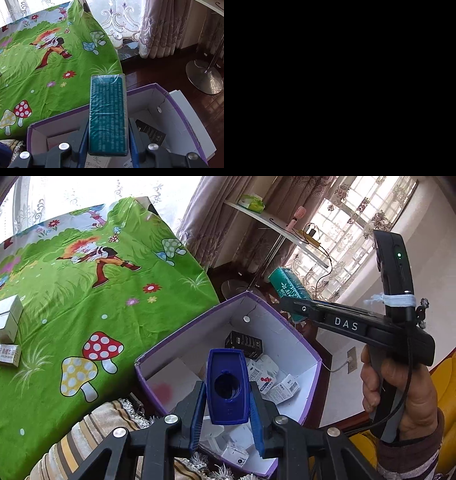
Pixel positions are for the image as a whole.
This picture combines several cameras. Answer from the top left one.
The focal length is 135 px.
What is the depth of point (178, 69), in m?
1.13
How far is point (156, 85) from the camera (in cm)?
27.8
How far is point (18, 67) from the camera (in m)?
0.37
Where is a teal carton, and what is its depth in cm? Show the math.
Pixel: (108, 116)
Edges: (89, 115), (127, 115)
Apparent span = 127 - 89 = 38 px
Physical span ≈ 3.0 cm
Depth = focal length · physical span / apparent span = 135 · 3.0 / 38 = 10.7 cm
